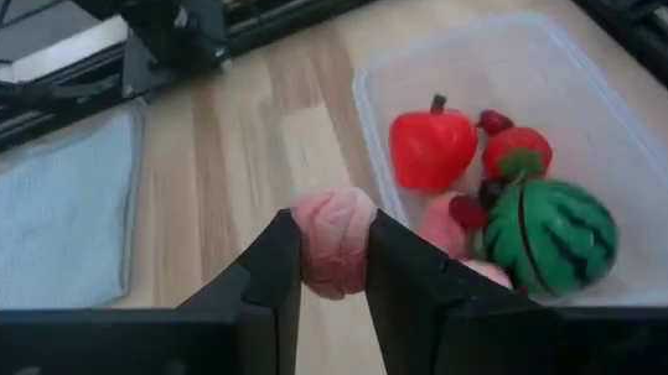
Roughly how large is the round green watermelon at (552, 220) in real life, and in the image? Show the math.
True span ≈ 5.8 cm
Opposite edges: (545, 293), (556, 180)
Span in the image = √((556 − 545)² + (293 − 180)²) = 114 px
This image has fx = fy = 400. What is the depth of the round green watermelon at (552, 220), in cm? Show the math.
Depth = focal length × true span ÷ span in the image = 400 × 5.8 ÷ 114 = 20.4 cm
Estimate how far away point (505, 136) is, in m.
0.248
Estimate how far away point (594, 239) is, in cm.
18.9
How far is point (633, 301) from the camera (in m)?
0.215
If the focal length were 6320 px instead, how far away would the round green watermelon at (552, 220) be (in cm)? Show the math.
Depth = focal length × true span ÷ span in the image = 6320 × 5.8 ÷ 114 = 321.5 cm
